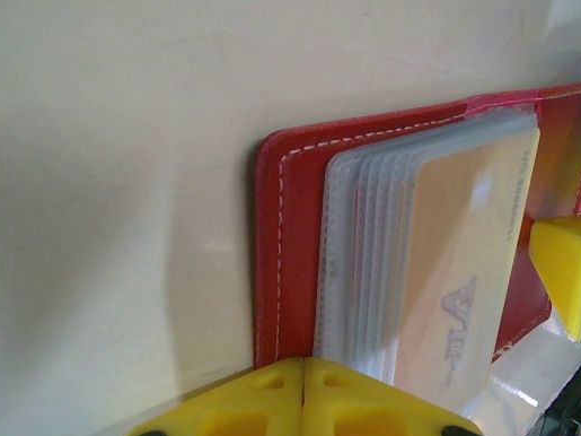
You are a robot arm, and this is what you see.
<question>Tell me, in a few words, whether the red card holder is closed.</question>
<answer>No, it's open.</answer>
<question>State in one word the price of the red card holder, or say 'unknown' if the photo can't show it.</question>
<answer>Unknown</answer>
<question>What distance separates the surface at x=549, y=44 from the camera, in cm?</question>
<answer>Around 13.0 cm</answer>
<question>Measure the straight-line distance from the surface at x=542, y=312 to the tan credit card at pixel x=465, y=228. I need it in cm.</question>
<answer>Around 12.7 cm</answer>
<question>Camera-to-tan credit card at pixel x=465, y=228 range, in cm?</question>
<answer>Around 9.8 cm</answer>
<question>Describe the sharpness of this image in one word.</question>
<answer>Soft</answer>
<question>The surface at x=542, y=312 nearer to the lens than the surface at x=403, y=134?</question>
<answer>Nope</answer>
